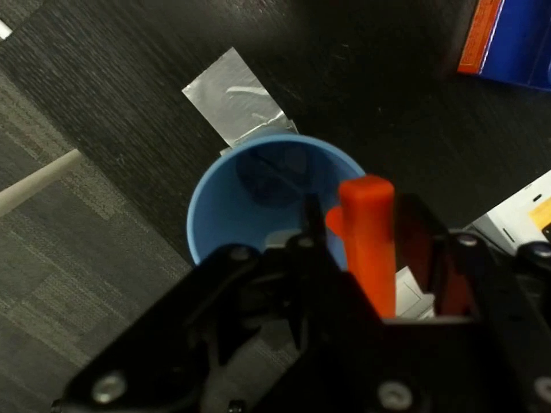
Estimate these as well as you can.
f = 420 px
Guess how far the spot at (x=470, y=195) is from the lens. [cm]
30.8 cm

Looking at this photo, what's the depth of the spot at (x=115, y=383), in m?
0.074 m

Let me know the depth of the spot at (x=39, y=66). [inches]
10.9 in

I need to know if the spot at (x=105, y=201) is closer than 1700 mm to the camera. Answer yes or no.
yes

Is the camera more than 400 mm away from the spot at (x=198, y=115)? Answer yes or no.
no

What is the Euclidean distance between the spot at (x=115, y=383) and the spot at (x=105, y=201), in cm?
124.5 cm

